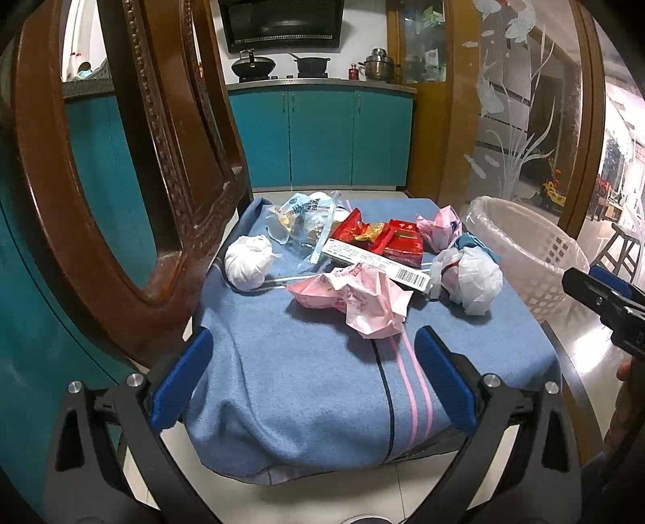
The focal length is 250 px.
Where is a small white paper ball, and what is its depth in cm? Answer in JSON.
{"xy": [248, 262], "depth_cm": 27.3}
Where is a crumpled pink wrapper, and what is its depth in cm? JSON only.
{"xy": [363, 298], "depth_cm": 19.6}
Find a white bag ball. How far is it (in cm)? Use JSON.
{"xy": [478, 280], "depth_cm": 21.1}
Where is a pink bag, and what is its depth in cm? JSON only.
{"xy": [440, 228], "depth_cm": 31.5}
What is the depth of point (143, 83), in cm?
12.8
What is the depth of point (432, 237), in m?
0.33
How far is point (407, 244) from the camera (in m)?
0.33
